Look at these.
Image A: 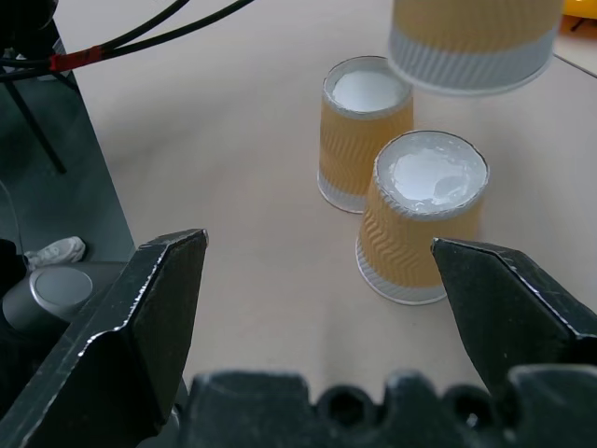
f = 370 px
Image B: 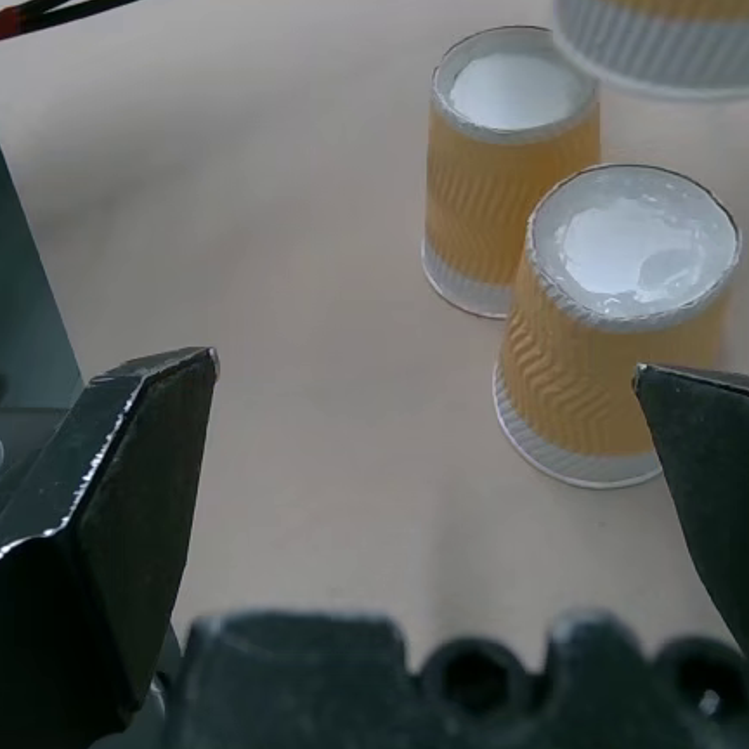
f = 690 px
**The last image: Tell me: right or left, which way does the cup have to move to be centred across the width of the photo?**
left

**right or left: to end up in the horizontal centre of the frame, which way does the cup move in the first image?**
left

